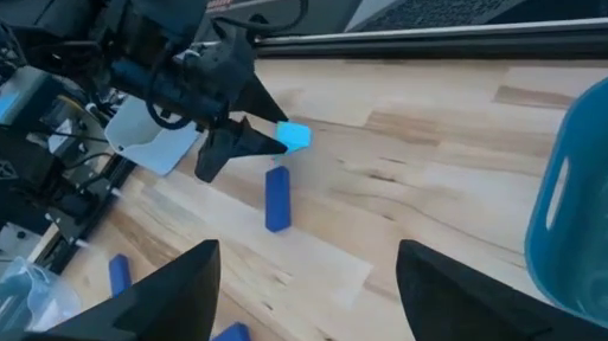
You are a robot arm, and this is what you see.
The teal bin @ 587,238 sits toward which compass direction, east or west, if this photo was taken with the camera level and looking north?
east

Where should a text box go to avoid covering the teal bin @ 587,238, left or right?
left

